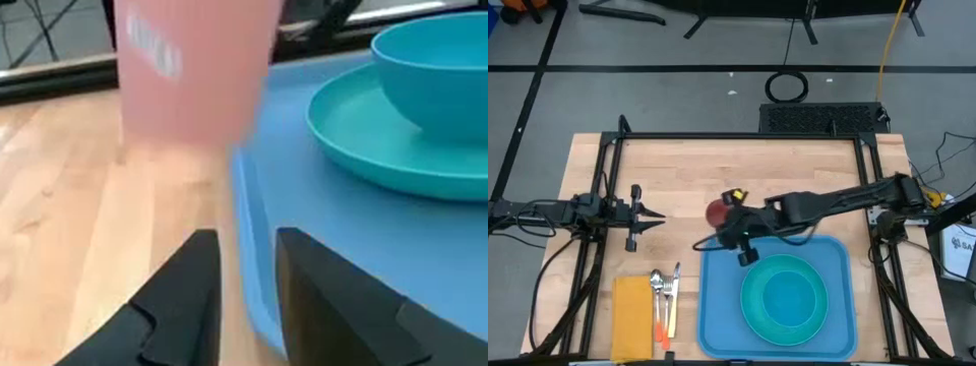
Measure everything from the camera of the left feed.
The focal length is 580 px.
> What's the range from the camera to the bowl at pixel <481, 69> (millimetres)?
Maybe 374 mm.
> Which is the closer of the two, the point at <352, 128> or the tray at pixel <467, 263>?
The tray at pixel <467, 263> is closer.
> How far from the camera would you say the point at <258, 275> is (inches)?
13.2 in, roughly.
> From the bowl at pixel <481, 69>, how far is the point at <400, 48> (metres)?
That's roughly 0.122 m.
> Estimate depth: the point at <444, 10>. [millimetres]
Around 778 mm.
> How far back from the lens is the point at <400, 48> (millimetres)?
486 mm.
